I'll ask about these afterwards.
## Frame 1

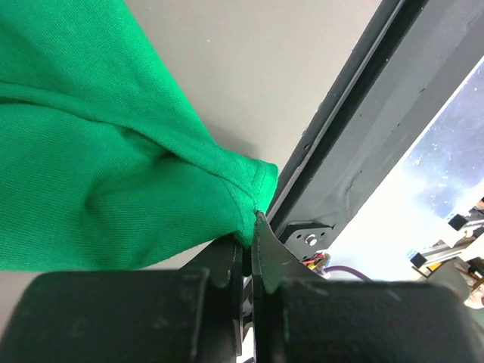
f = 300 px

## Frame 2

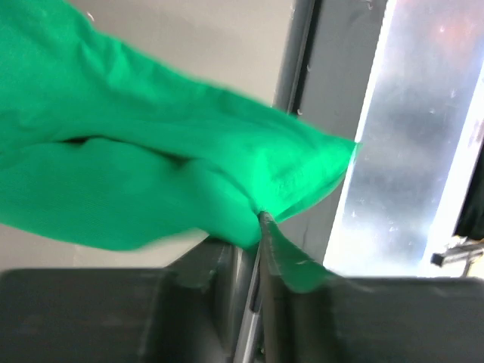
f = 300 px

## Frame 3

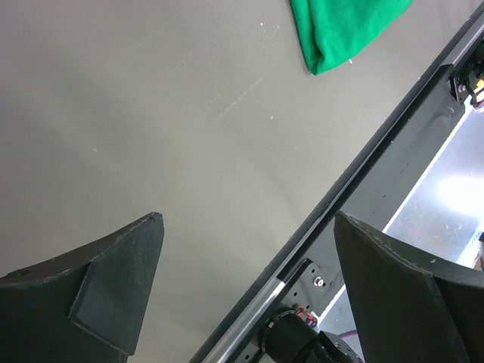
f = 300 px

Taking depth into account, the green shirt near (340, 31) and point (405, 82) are 19.6 centimeters apart.
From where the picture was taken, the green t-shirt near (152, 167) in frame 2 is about 19.6 centimeters away.
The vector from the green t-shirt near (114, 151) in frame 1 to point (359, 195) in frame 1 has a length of 26.9 centimeters.
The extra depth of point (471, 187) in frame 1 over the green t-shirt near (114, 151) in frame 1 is 39.0 centimeters.
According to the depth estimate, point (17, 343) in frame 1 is 3.0 centimeters from the camera.
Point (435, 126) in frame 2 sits 54.8 centimeters from the camera.
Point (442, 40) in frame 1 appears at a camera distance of 23.1 centimeters.
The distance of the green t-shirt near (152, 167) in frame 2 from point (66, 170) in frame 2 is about 6.2 centimeters.
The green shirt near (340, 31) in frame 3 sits 32.1 centimeters from the camera.
